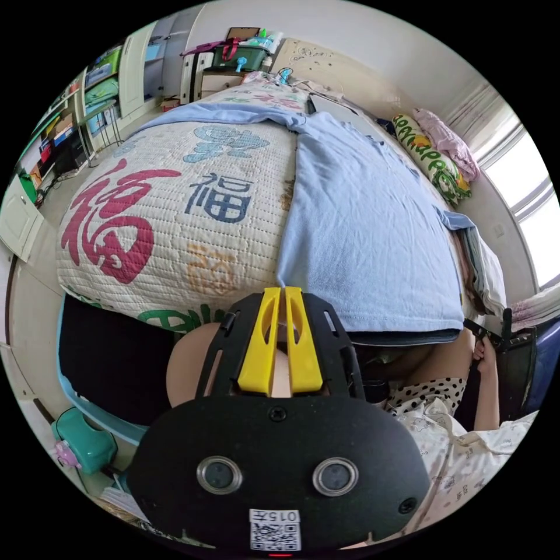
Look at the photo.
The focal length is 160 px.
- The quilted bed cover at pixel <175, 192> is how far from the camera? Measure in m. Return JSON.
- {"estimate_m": 0.231}
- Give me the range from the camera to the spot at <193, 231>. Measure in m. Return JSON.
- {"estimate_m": 0.233}
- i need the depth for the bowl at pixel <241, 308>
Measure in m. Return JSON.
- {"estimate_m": null}
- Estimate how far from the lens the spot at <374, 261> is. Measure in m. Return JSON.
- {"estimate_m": 0.303}
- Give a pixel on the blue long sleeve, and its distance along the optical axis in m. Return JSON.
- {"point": [361, 222], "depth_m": 0.323}
